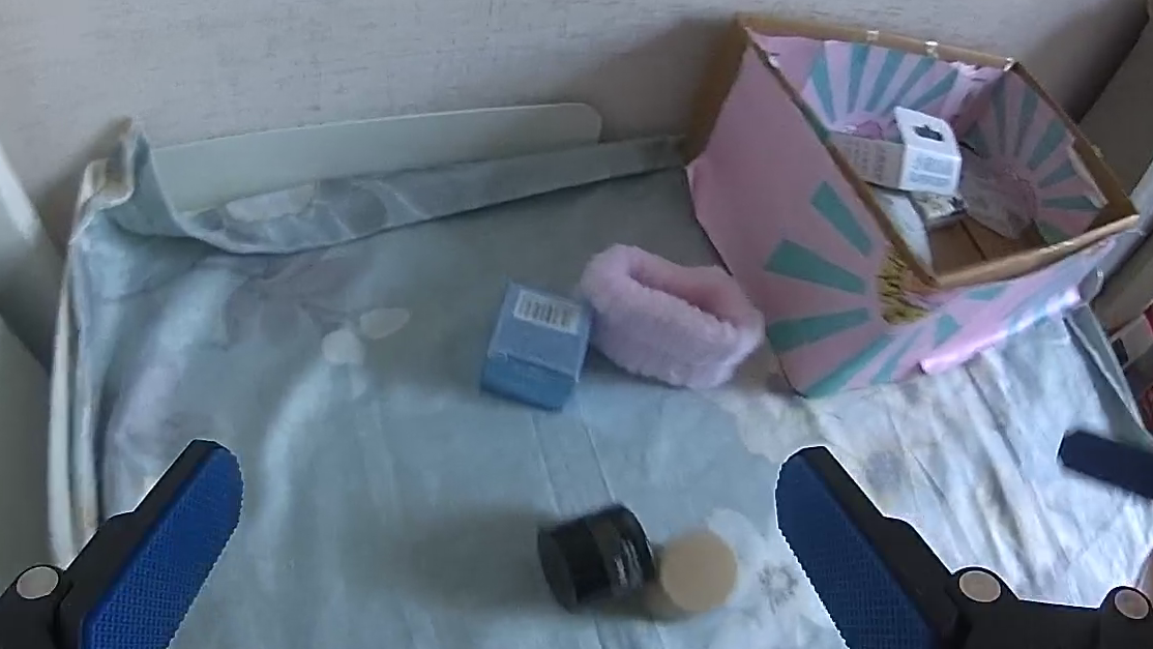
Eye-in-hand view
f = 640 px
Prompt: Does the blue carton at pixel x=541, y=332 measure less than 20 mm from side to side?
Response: No

